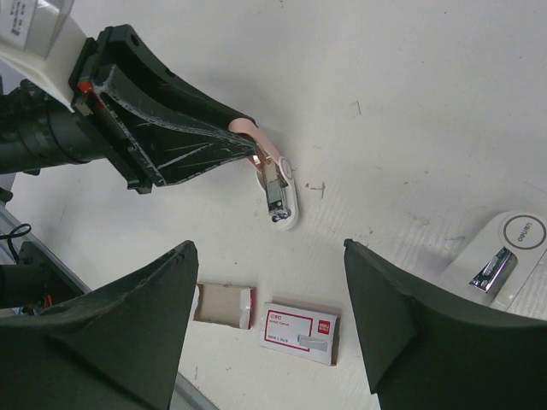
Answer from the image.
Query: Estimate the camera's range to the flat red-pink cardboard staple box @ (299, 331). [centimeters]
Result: 27.4 centimeters or so.
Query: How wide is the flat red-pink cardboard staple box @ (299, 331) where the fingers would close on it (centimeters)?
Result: 3.7 centimeters
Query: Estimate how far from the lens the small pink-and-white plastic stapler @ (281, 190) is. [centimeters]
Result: About 29.2 centimeters from the camera.
